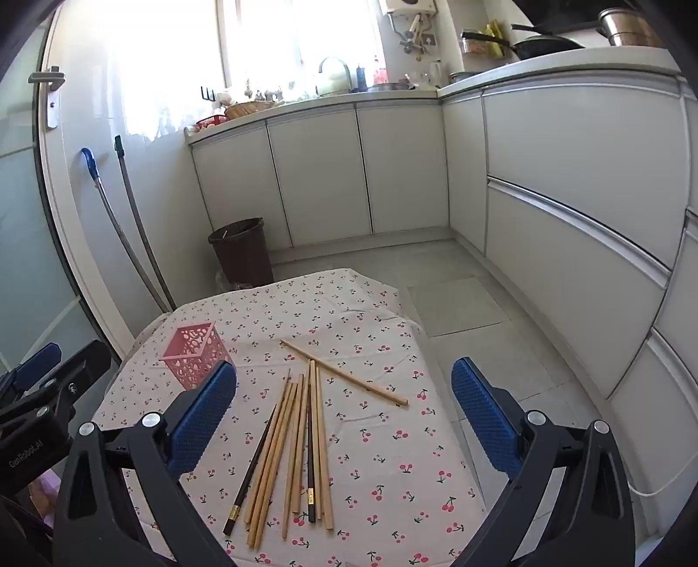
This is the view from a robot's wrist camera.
Check whether the distance from the camera to the surface at (347, 102) exceeds 700 millimetres. Reply YES or NO.
YES

Length of the straight line joining the surface at (183, 208) and the surface at (210, 146)? A rough figure will do.
333 millimetres

I want to know how far the surface at (335, 134) is from the camera. A rough figure will do.
1053 millimetres

